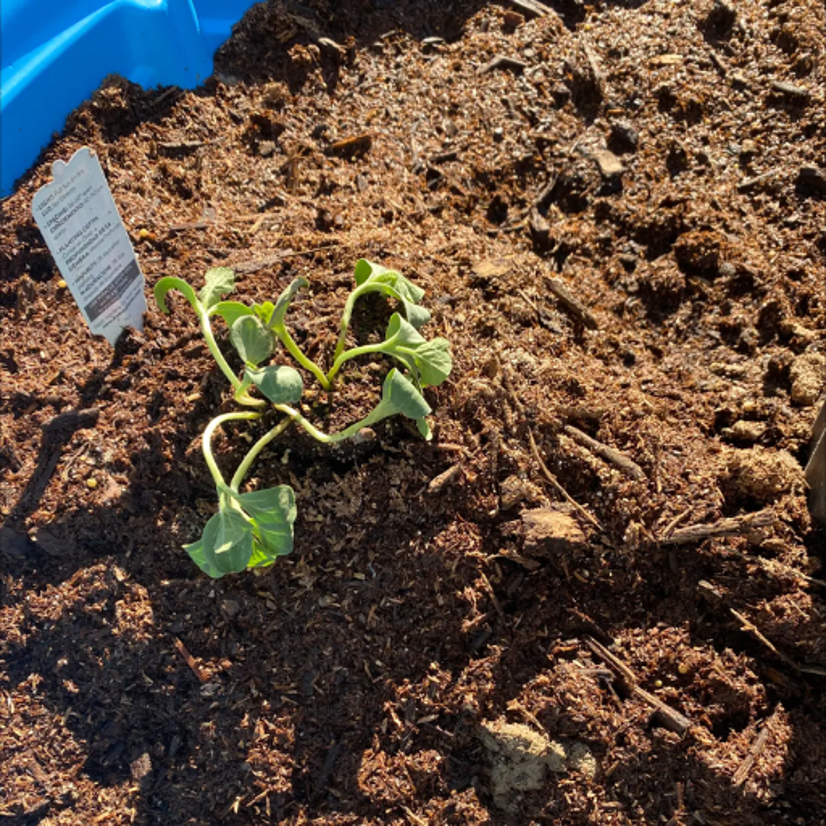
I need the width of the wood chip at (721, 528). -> 7 mm
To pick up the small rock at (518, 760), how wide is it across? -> 41 mm
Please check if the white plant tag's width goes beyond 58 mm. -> No
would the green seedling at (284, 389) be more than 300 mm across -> No
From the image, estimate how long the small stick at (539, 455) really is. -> 98 mm
